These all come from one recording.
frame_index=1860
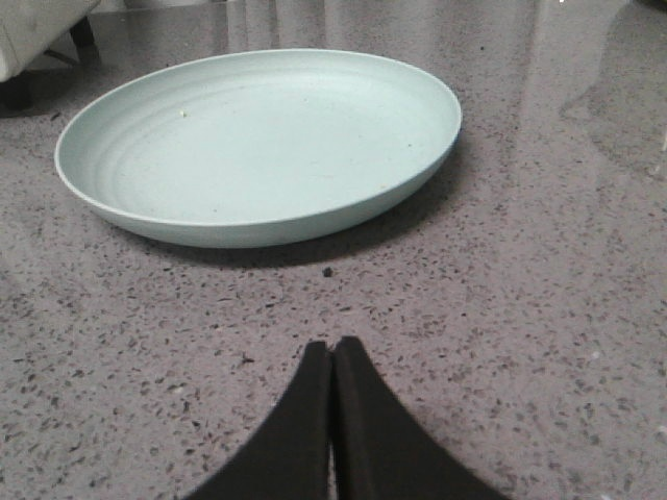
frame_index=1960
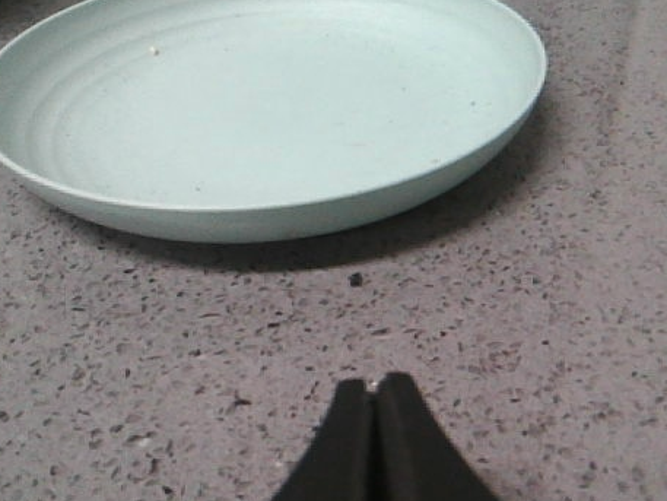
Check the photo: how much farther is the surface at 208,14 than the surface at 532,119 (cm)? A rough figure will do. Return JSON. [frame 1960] {"result_cm": 6}
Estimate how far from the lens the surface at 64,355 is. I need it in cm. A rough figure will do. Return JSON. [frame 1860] {"result_cm": 18}
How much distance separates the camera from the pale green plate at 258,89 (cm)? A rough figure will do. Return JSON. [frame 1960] {"result_cm": 29}
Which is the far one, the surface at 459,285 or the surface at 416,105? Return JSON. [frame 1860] {"result": "surface at 416,105"}
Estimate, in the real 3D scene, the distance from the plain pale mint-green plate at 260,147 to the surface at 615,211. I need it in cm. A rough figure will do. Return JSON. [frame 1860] {"result_cm": 18}
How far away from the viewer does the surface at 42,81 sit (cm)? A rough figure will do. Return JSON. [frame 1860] {"result_cm": 40}
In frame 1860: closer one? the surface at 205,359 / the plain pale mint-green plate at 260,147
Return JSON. {"result": "surface at 205,359"}
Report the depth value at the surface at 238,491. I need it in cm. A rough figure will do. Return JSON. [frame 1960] {"result_cm": 15}
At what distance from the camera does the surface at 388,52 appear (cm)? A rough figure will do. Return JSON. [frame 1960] {"result_cm": 31}
